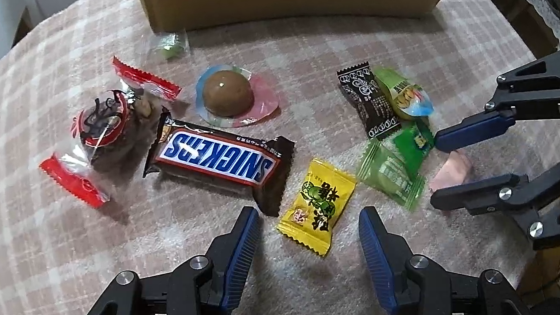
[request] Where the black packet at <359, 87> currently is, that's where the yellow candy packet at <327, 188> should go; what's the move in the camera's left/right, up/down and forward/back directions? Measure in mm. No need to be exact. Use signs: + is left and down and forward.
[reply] [-23, -60, +24]
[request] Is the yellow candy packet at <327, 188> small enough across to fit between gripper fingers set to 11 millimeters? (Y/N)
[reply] N.
